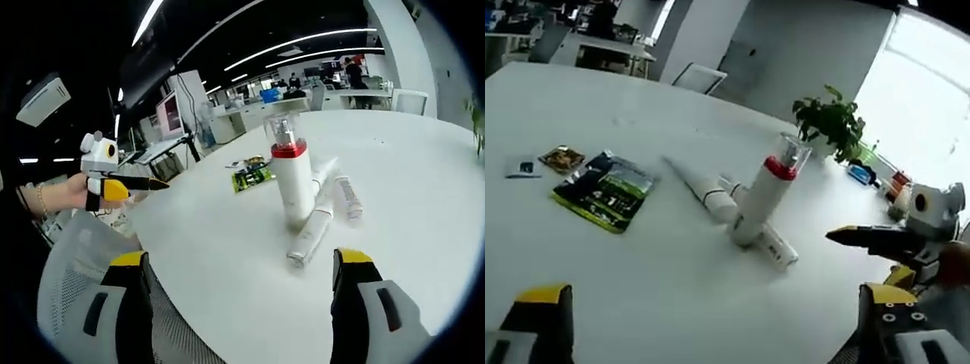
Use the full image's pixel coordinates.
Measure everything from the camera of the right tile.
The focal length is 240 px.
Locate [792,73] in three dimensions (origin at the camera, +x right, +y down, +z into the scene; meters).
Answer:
(0.858, -1.414, 2.799)

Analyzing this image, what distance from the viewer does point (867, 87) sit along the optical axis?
2.158 meters

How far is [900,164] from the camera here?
1954mm

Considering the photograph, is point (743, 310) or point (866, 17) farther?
point (866, 17)

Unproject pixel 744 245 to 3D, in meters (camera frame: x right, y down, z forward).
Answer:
(0.026, 0.093, 0.340)

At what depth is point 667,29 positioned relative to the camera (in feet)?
8.300

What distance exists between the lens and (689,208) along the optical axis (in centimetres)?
36.1

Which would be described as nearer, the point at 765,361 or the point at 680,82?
the point at 765,361

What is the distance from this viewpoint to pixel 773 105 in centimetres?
303.6

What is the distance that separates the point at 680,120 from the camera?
2.283 feet

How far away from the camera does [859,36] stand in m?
2.092

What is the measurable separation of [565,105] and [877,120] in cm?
264.5

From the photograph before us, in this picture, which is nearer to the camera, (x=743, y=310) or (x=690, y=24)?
(x=743, y=310)

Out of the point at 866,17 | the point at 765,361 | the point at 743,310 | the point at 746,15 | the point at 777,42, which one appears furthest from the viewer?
the point at 746,15

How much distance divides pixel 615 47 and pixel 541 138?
2.385 m

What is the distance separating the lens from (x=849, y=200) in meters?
0.775

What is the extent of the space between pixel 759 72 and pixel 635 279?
344.2cm

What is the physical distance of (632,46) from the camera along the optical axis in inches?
103.50

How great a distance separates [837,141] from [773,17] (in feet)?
10.129

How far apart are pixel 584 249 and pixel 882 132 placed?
2.658 metres

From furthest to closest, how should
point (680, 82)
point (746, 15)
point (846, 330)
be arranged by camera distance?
point (746, 15)
point (680, 82)
point (846, 330)

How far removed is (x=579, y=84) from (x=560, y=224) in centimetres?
62.8

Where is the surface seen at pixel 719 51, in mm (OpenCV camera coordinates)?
(-96, -1708, 2793)
